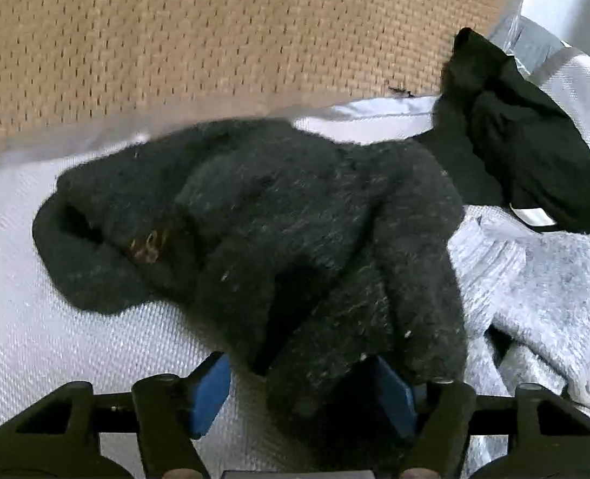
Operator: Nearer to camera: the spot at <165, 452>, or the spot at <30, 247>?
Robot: spot at <165, 452>
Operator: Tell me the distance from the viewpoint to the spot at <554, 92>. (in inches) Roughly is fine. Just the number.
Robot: 21
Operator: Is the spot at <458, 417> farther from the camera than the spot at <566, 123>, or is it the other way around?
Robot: spot at <566, 123>
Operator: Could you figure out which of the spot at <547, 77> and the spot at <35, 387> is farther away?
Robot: spot at <547, 77>
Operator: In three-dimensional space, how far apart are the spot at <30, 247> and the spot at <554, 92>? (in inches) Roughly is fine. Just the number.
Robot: 29
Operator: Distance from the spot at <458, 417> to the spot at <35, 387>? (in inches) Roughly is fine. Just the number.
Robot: 10
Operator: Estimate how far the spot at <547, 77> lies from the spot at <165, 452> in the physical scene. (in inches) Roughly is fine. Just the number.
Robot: 27
